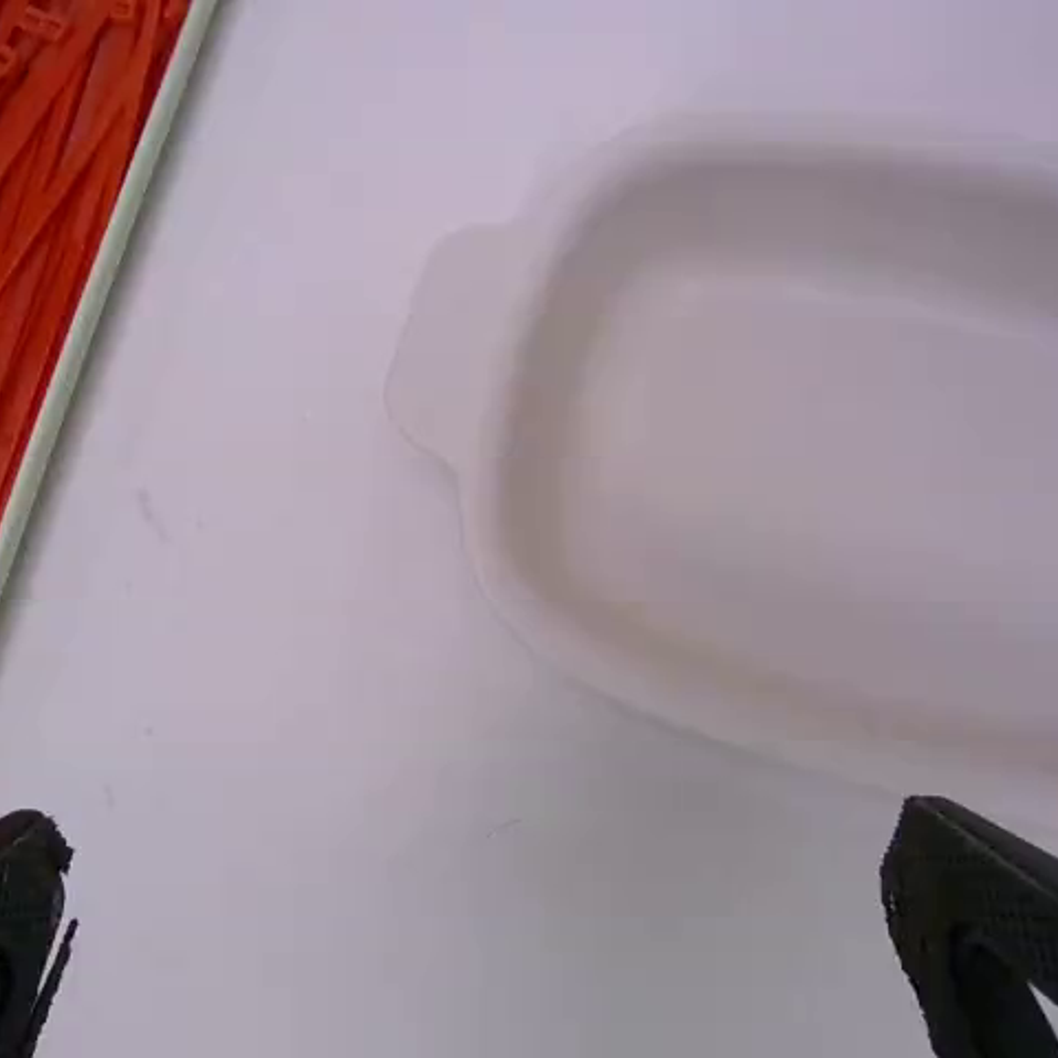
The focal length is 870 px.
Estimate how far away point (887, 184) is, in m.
0.211
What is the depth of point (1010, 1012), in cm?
8.0
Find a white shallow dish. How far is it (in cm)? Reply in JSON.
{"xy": [801, 417], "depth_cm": 23.3}
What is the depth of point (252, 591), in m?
0.249
